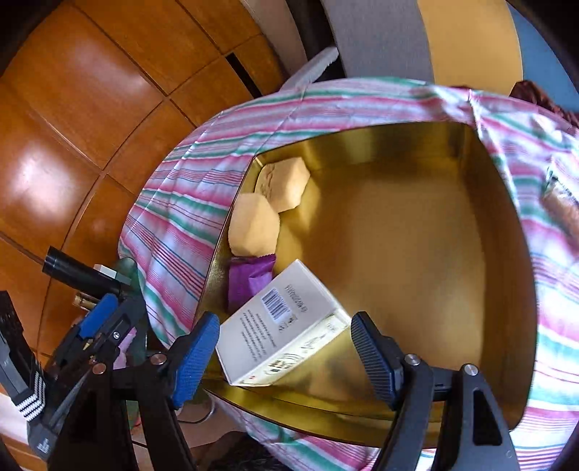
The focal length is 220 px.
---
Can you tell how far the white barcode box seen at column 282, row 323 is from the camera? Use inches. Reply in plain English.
Approximately 5.8 inches.
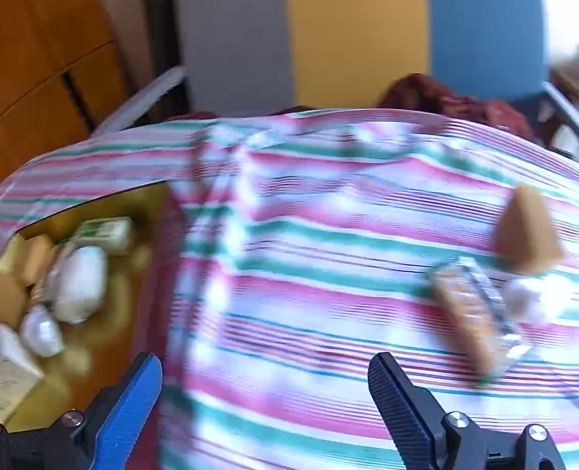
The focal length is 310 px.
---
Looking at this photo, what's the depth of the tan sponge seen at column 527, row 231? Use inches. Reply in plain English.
About 9.0 inches from the camera.
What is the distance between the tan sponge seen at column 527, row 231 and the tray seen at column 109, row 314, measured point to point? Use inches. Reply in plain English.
It comes to 16.0 inches.
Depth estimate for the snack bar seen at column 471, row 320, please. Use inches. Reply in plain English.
8.0 inches.
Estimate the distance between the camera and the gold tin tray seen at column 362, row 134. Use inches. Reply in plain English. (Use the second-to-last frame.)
It's about 8.5 inches away.
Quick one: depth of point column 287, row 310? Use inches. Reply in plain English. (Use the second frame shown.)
Approximately 9.6 inches.
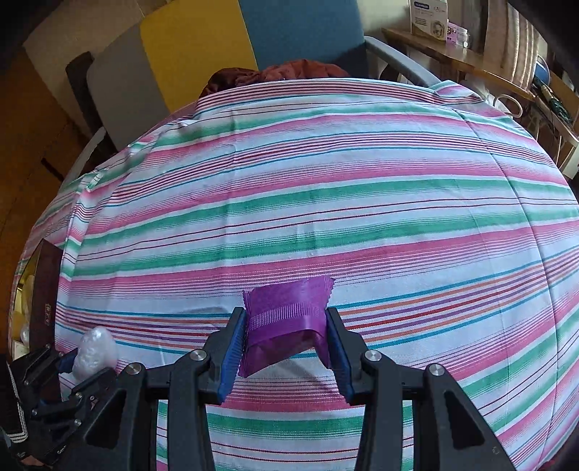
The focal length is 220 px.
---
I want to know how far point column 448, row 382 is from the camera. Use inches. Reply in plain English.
Close to 2.1 inches.
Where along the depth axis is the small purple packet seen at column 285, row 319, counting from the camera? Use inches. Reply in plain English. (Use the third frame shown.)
Its depth is about 3.9 inches.
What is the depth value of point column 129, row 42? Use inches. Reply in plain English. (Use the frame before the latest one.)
It's roughly 43.9 inches from the lens.
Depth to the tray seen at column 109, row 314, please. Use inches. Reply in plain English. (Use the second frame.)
Its depth is about 10.2 inches.
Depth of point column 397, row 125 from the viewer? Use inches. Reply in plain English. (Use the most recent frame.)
That's 8.4 inches.
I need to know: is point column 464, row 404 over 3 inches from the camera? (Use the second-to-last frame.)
Yes.
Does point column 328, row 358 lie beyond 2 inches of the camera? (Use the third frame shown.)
Yes.
